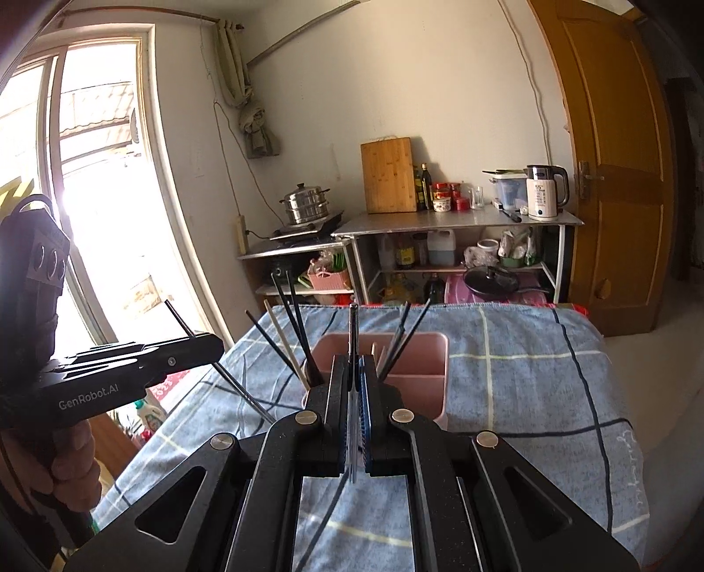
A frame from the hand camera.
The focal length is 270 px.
Prompt: Which object, pixel column 269, row 449 or pixel column 391, row 79, has more distance to the camera?
Response: pixel column 391, row 79

Prompt: What's the camera's distance to pixel column 476, row 360? Say it as you would aloud.
Response: four hundred five millimetres

Prompt: Pixel column 497, row 157 or pixel column 383, row 342: which one is nearer the camera?
Response: pixel column 383, row 342

Prompt: From where this photo was taken, how far away is pixel column 410, row 317? Say it as you would aloud.
Response: five hundred fifty-six millimetres

Prompt: Looking at this photo, what's the depth of pixel column 416, row 343? Say it as you would aloud.
Response: two hundred eighty-nine millimetres

